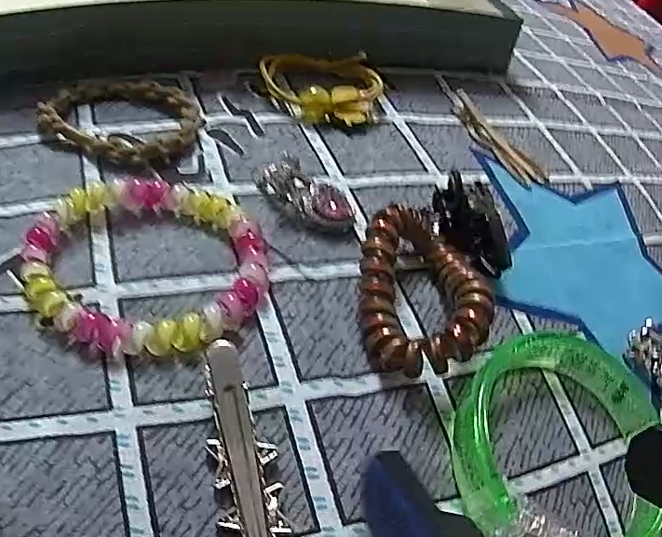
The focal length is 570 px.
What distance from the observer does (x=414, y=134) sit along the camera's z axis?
24.2 centimetres

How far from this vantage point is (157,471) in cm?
12.4

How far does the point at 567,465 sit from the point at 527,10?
0.38 m

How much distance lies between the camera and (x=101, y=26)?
0.670ft

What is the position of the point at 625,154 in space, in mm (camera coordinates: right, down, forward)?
(170, -64, 291)

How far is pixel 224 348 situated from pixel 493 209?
0.11m

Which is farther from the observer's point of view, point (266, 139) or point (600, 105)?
point (600, 105)

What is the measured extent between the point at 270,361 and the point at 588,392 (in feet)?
0.35

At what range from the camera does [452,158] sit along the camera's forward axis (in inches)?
9.35

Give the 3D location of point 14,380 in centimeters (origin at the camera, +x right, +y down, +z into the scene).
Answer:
(-8.0, 2.9, 12.8)

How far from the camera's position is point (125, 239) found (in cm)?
16.7

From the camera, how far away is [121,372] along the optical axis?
13.8 centimetres

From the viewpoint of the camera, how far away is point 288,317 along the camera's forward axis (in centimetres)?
16.2

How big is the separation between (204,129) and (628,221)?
0.20 meters

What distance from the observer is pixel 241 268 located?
163 millimetres

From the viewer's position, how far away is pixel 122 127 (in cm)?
20.3

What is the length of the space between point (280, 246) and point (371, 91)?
0.315 feet

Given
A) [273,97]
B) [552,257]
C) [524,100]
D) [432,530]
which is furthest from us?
[524,100]

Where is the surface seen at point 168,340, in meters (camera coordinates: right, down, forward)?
(-0.041, 0.018, 0.142)

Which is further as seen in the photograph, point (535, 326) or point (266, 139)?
point (266, 139)

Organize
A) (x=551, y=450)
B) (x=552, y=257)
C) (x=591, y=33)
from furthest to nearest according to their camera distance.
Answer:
(x=591, y=33), (x=552, y=257), (x=551, y=450)

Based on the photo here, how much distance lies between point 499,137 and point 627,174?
8.5 cm
